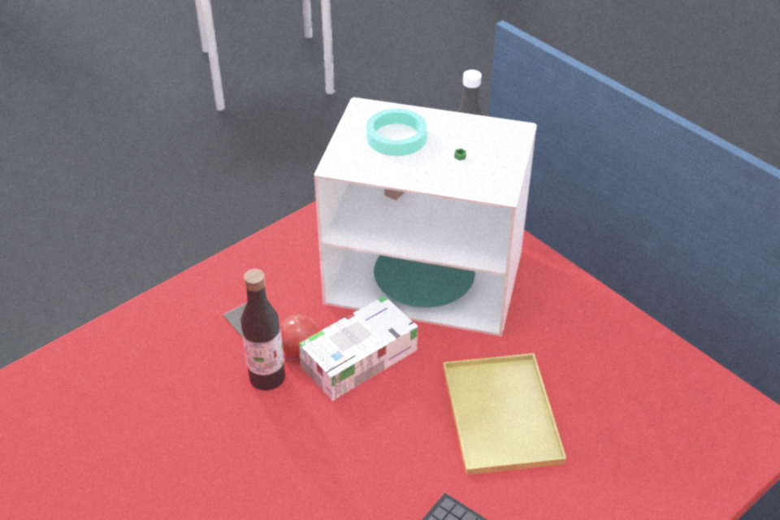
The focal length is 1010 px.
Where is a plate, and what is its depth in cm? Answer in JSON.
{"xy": [421, 282], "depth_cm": 180.9}
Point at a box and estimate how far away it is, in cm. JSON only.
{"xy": [358, 347], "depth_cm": 162.8}
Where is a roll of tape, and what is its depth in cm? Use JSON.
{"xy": [396, 119], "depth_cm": 167.6}
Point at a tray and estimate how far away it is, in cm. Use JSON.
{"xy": [502, 414], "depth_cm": 160.0}
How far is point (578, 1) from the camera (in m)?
3.946
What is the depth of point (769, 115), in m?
3.385
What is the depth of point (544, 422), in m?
1.588
